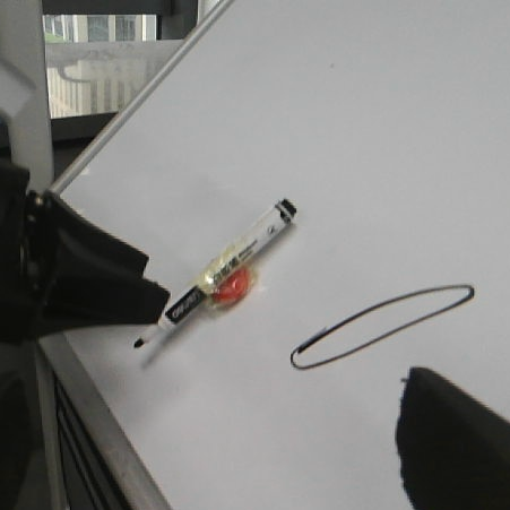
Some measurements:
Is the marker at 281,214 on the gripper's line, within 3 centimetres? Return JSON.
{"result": false}
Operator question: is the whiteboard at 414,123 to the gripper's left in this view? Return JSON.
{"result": false}
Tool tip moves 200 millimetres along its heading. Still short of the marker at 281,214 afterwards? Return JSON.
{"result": true}
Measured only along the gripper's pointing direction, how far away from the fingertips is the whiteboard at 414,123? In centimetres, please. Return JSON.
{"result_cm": 26.7}
